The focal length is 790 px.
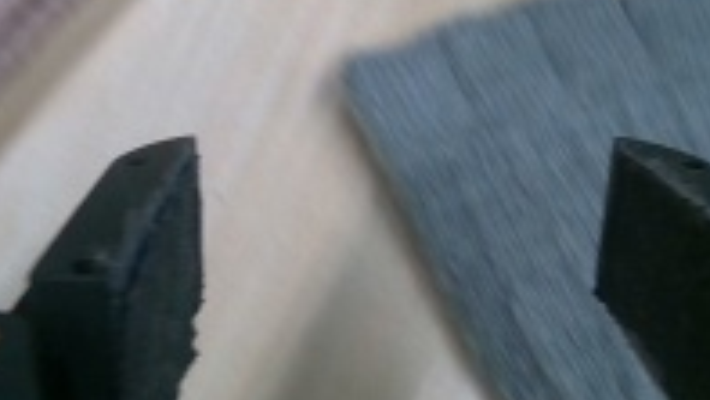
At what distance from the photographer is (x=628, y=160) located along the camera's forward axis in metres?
0.096

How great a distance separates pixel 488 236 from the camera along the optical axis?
0.496ft

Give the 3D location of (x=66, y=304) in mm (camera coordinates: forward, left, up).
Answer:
(68, 25, -9)

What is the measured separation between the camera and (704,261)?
0.267 ft

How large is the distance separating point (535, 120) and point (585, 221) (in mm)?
23

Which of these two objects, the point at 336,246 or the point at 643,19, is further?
the point at 643,19

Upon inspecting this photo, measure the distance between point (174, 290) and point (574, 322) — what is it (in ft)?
0.281

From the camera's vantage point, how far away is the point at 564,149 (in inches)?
6.34

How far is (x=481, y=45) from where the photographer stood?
16.8 centimetres

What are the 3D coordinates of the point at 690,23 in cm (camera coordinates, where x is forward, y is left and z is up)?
(17.8, -7.6, 4.0)

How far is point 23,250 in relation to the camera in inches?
5.67

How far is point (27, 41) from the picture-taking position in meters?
0.153

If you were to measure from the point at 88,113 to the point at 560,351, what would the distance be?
0.102 metres

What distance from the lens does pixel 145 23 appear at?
0.164 meters

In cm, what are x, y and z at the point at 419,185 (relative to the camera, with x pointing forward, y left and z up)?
(15.3, -1.3, 0.3)

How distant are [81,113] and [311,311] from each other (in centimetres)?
6.1

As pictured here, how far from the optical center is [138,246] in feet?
0.250

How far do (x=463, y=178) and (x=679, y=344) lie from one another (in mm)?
73

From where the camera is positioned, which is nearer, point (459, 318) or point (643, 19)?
point (459, 318)

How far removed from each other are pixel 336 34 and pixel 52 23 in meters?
0.060

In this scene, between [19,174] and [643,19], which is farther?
[643,19]
